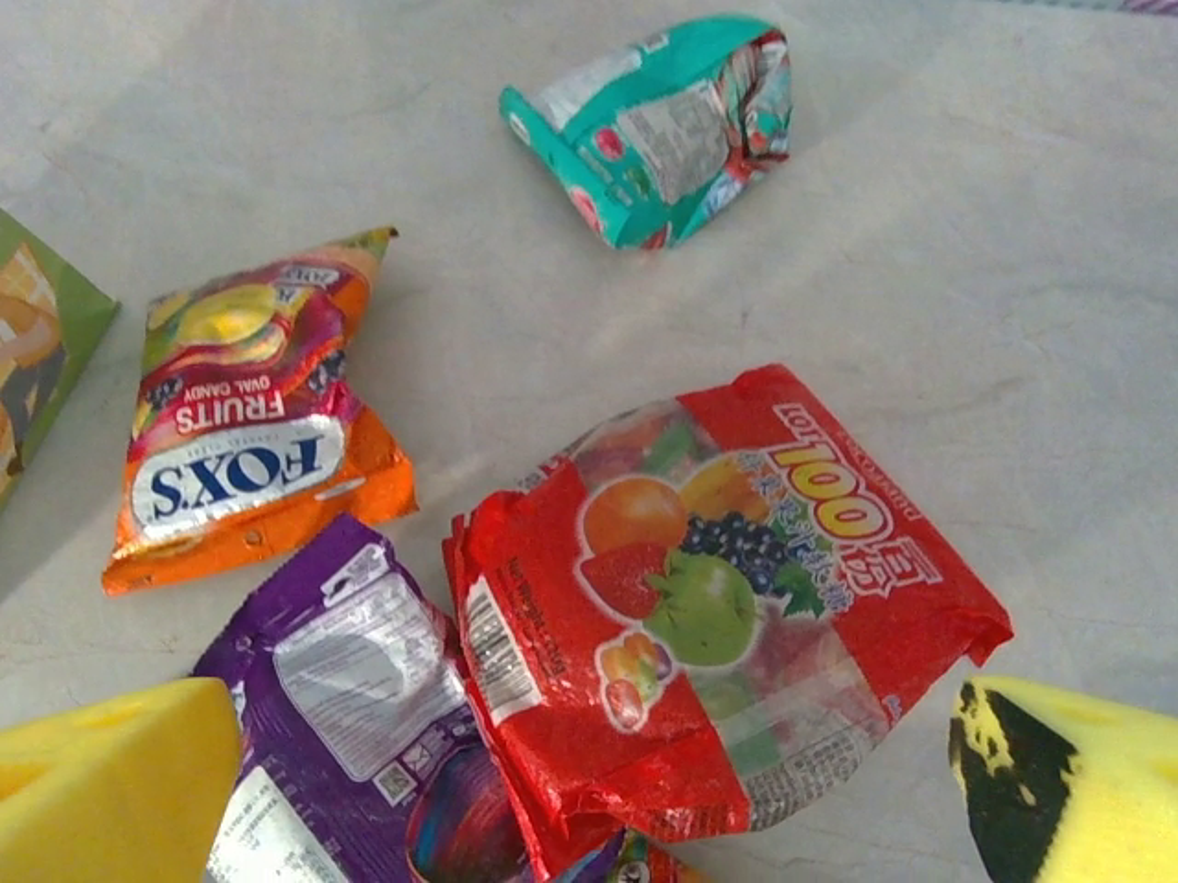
Along the camera's left-right direction, which way would the orange packet seen at (254,442) have to move to get closer to the teal packet seen at (656,133): left or right?
right
Nudging the orange packet seen at (254,442) so it sits further from the image's vertical centre line means moving it which way, right or left?
left
